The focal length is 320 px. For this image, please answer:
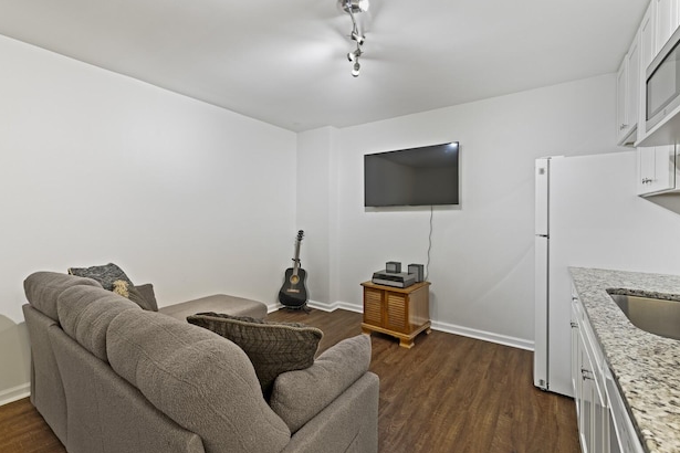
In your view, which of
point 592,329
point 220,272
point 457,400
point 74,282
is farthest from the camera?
point 220,272

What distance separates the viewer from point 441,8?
6.12 feet

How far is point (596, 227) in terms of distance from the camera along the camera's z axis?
2.11 meters

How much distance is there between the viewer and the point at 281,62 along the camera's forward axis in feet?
8.27

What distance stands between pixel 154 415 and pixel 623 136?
3206 mm

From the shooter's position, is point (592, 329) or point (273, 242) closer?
point (592, 329)

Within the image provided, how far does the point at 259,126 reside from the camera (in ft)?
13.2

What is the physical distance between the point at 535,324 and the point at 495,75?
2.07 meters

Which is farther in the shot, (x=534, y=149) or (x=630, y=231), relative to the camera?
(x=534, y=149)

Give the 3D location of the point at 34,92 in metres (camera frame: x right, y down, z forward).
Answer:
(-2.23, -0.98, 2.31)

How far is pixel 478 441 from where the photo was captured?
1.82 metres

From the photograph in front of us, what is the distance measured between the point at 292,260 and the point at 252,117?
196 centimetres

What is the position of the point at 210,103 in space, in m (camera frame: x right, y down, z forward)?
(-1.41, -1.34, 3.44)

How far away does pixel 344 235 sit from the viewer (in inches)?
172

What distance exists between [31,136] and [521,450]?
12.4ft

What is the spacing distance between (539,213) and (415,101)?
174 cm

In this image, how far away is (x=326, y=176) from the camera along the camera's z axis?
4.28 m

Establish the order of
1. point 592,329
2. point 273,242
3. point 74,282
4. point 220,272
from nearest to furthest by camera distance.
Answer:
1. point 592,329
2. point 74,282
3. point 220,272
4. point 273,242

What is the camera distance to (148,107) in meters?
2.95

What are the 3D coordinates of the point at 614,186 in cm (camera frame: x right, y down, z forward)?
(178, -26, 206)

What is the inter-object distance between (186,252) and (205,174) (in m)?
0.86

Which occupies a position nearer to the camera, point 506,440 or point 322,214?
point 506,440

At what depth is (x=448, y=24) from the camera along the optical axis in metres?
2.02
